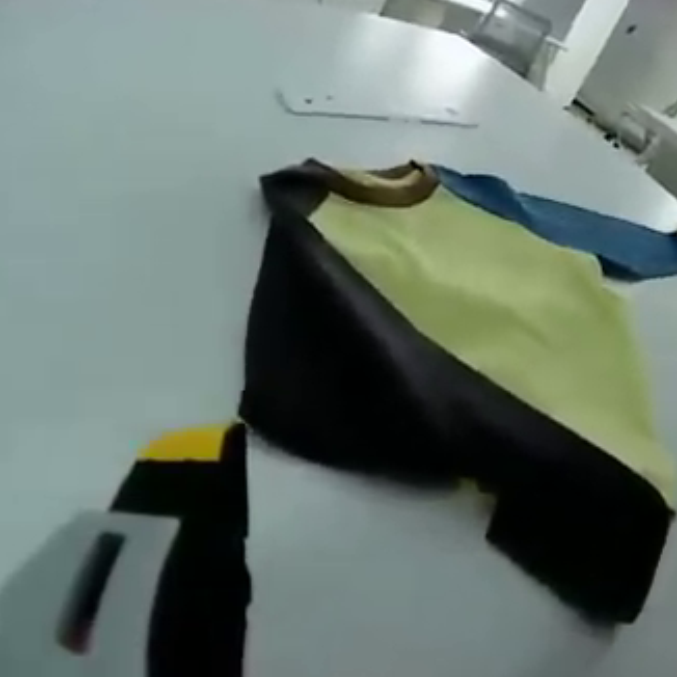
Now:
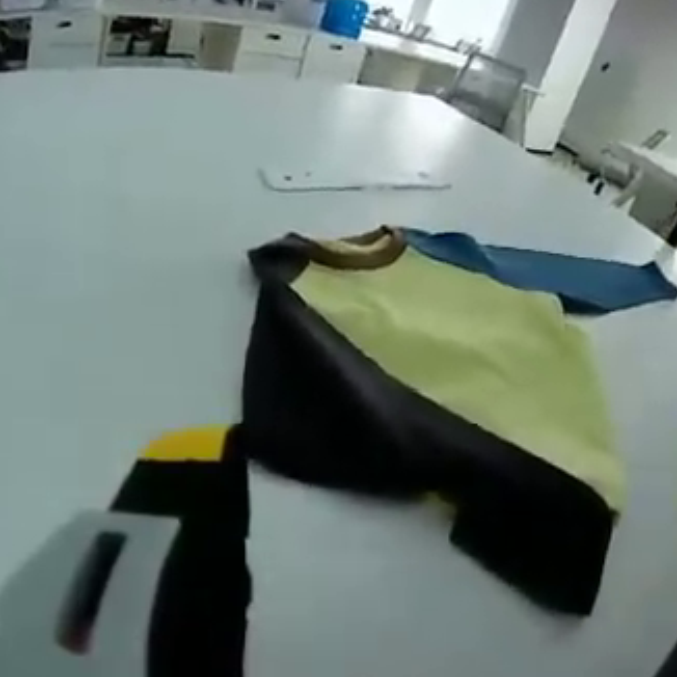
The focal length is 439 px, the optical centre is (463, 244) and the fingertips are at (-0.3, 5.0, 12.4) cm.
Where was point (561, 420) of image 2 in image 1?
[604, 397]
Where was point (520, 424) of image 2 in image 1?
[562, 400]
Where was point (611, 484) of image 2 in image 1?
[663, 477]
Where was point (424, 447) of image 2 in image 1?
[464, 426]
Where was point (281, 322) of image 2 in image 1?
[296, 260]
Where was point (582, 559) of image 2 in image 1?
[631, 562]
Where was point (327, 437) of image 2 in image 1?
[346, 407]
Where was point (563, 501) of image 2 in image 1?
[613, 493]
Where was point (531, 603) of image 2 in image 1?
[569, 608]
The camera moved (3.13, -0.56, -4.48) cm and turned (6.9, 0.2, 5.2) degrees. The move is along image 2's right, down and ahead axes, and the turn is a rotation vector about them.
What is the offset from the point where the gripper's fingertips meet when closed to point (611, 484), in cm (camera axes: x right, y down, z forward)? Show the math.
In image 1: (663, 477)
Lens distortion: too large to triangulate
Depth ≈ 24.0 cm
Right of the camera ≈ 9.5 cm
Down from the camera ≈ 15.5 cm
From the fingertips = (right, down, depth) - fingertips = (9.5, 15.5, 24.0) - (-0.3, 5.0, 12.4) = (9.8, 10.5, 11.6) cm
Is that point where the fingertips would close? no
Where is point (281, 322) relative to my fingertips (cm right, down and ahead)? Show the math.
In image 1: (296, 260)
Lens distortion: too large to triangulate
Depth ≈ 29.0 cm
Right of the camera ≈ -13.0 cm
Down from the camera ≈ 5.6 cm
From the fingertips = (right, down, depth) - fingertips = (-13.0, 5.6, 29.0) - (-0.3, 5.0, 12.4) = (-12.7, 0.6, 16.6) cm
Is that point where the fingertips would close? no
